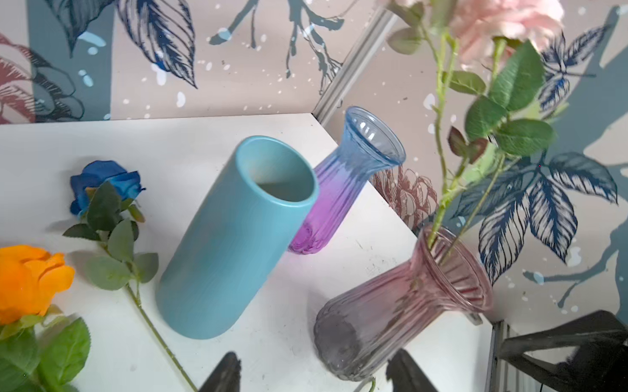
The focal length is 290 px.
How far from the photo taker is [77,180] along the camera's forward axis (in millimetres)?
317

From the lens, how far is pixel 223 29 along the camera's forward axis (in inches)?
19.16

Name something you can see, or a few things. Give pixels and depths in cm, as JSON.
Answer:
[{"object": "blue rose", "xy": [103, 182], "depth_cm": 30.7}]

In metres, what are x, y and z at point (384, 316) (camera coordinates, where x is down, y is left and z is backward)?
(0.131, -0.082, -0.329)

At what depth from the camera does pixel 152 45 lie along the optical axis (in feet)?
1.400

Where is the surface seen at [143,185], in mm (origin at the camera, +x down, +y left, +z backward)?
(-13, 238, -399)

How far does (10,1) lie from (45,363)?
1.095 ft

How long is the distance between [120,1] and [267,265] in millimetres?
366

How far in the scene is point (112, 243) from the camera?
0.314 metres

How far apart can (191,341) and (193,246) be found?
0.132 meters

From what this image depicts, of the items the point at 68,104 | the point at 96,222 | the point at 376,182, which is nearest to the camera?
the point at 96,222

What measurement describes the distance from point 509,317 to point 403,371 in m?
0.829

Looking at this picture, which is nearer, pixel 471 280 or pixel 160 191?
pixel 471 280

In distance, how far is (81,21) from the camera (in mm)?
348

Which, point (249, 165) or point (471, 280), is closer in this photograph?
point (249, 165)

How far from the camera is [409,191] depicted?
794 millimetres

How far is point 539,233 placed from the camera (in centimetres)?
63.6

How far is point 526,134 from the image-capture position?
0.228 metres
